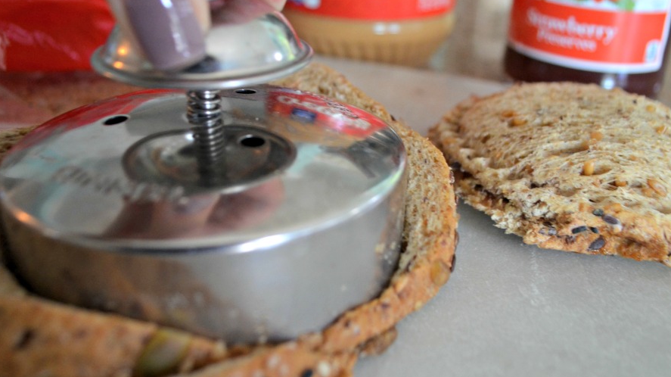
front-most of the metal sandwich sealer, pixel (619,308): metal sandwich sealer
measured depth of the metal spring (centimeters): 18.5
farther from lens, pixel (588,263) or pixel (299,262): pixel (588,263)
lens-to-pixel (165,310) distance (centimeters): 16.6
